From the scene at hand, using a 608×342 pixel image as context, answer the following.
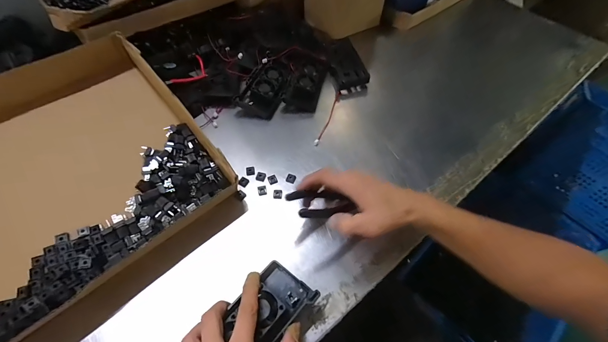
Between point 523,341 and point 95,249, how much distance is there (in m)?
1.055

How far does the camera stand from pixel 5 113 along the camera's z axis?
1.421 ft

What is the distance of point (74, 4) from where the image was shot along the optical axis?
449 mm

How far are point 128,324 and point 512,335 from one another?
3.218 feet

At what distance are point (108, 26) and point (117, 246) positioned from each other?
14.82 inches

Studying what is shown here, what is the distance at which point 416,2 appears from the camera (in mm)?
666

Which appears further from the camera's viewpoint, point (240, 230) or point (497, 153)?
point (497, 153)

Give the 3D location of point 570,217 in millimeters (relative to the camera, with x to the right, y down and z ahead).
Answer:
(891, 155, 923)

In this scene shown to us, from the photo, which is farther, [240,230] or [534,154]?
[534,154]

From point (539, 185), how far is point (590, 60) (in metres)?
0.493

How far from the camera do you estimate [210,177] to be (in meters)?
0.398

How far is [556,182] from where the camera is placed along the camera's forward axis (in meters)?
0.932

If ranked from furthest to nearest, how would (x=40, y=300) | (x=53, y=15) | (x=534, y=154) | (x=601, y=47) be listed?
1. (x=534, y=154)
2. (x=601, y=47)
3. (x=53, y=15)
4. (x=40, y=300)

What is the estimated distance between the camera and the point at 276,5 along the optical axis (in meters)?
0.606

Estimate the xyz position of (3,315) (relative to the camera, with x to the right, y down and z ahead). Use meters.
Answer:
(-0.339, 0.164, 0.312)

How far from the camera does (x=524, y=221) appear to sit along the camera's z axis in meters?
1.036

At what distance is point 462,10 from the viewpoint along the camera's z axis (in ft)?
2.725

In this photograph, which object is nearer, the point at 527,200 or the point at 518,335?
the point at 518,335

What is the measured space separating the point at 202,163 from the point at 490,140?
48.2cm

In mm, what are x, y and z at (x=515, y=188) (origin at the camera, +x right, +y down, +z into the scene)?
(795, 66, 1038)

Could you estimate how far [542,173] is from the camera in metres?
0.967

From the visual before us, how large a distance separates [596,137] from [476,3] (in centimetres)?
53.2

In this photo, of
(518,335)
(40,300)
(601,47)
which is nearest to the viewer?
(40,300)
